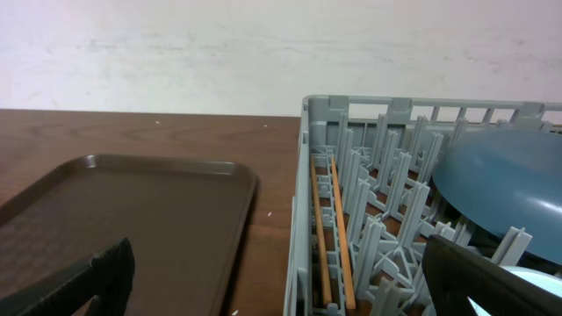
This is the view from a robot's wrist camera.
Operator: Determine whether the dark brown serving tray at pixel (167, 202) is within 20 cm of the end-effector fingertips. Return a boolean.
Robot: False
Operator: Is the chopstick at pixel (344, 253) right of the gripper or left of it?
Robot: Right.
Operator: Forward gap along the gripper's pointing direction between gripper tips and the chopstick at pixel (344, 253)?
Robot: Approx. 14.4 cm.
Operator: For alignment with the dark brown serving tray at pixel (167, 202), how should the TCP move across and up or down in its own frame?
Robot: 14.8 cm to the left / 13.8 cm down.
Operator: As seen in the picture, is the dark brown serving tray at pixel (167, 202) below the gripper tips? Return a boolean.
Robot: False.
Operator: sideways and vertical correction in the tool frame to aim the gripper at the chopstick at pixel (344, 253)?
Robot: 6.4 cm to the right / 13.2 cm down.
